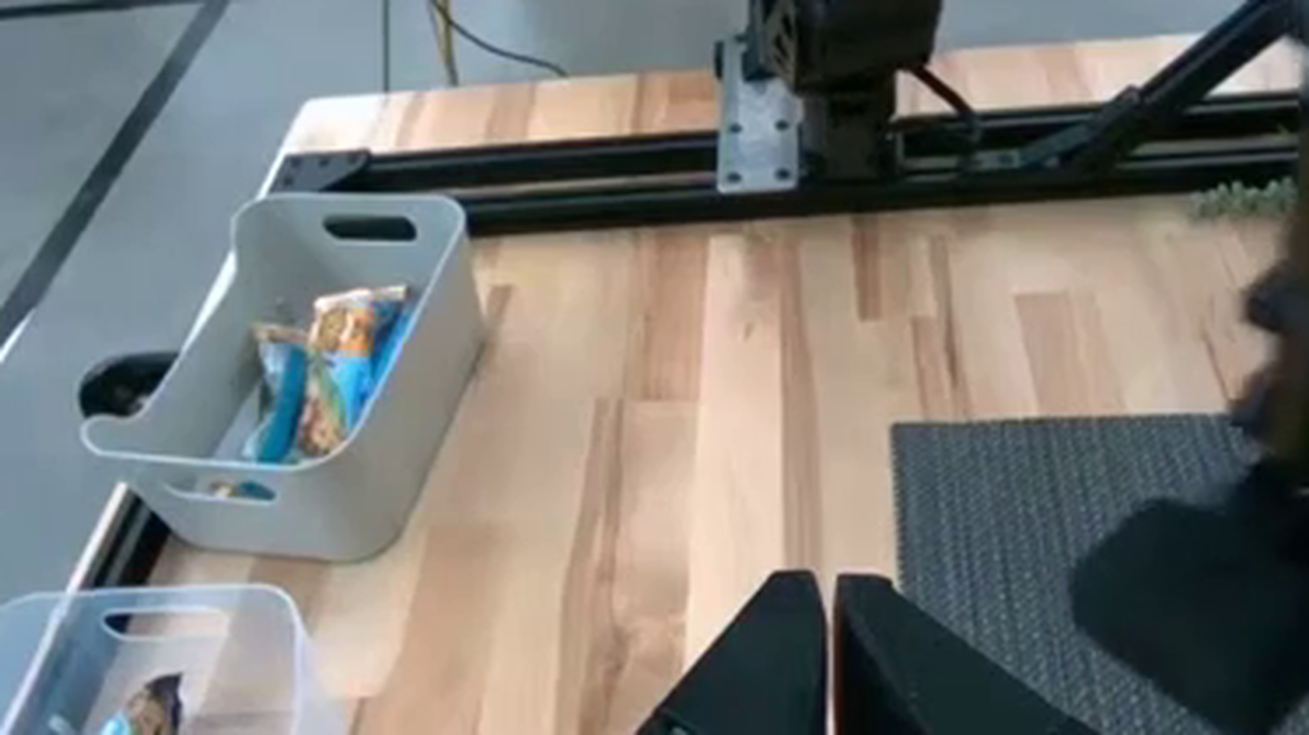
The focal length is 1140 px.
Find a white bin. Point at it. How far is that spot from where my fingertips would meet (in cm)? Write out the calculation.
Where the fingertips would meet: at (825, 622), depth: about 11.0 cm
White bin: at (327, 243), depth: about 65.3 cm
Ahead = object depth - fingertip depth = 65.3 - 11.0 = 54.3 cm
Right of the fingertips: about -23.7 cm
Down from the fingertips: about -12.3 cm
Total distance = sqrt(ahead^2 + right^2 + down^2) = sqrt(54.3^2 + (-23.7)^2 + (-12.3)^2) = 60.5 cm
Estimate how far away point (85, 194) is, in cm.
234.0
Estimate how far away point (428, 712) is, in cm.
49.7
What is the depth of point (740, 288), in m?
0.66
